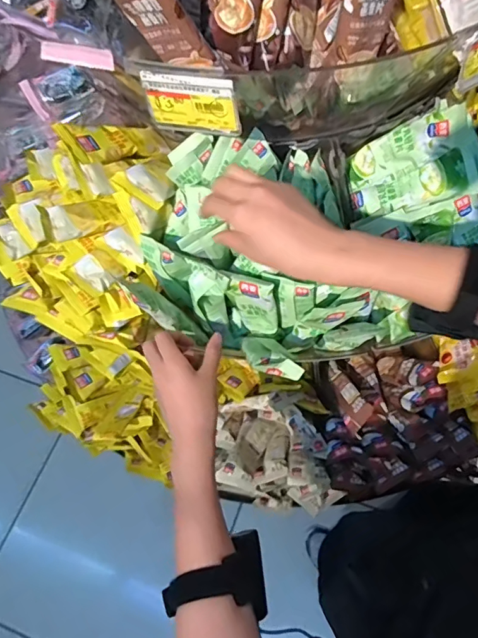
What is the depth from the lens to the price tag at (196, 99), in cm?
38.2
